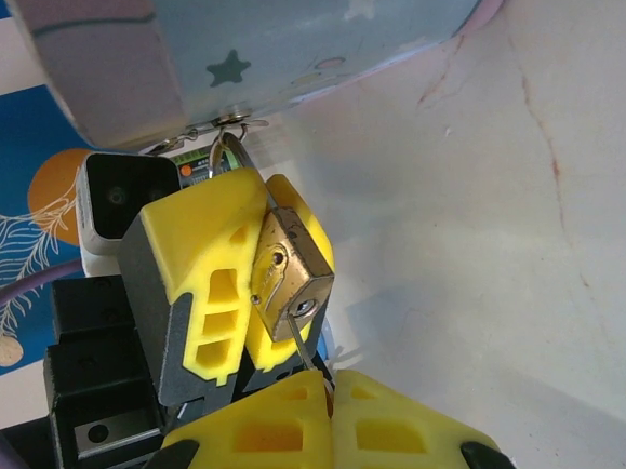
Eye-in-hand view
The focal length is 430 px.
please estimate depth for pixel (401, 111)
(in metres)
I'd say 0.124 m.
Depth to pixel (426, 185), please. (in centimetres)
Maybe 12.5 cm.
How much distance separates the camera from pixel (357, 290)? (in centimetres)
Its depth is about 23.9 cm.
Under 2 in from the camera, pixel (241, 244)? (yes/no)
No
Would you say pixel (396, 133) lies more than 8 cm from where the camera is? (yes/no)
Yes
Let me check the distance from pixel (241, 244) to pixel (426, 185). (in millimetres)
Estimated: 57 mm.
